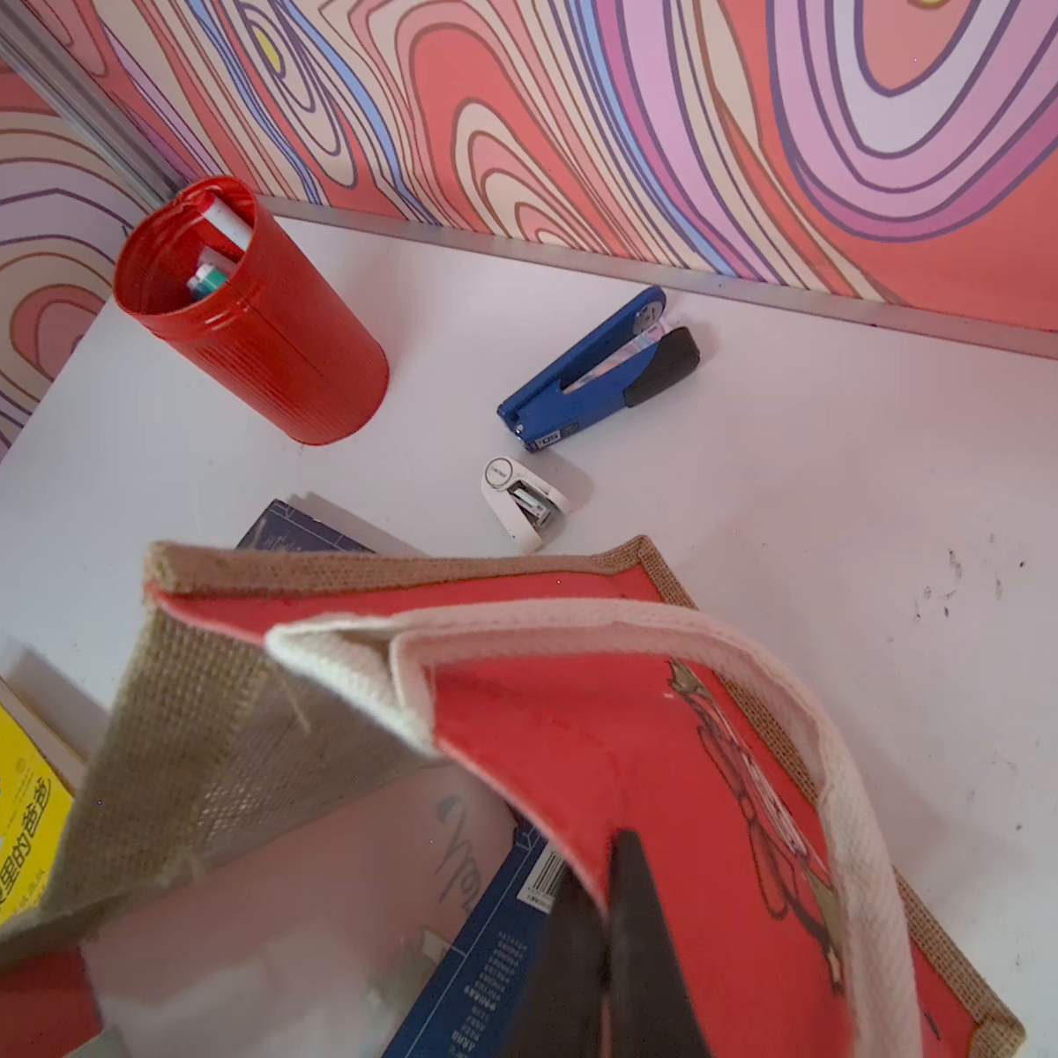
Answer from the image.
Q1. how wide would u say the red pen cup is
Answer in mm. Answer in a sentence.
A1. A gripper closing on the red pen cup needs an opening of about 98 millimeters.

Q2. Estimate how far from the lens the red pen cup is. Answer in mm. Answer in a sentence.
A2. Measured from the camera, the red pen cup is 404 millimeters away.

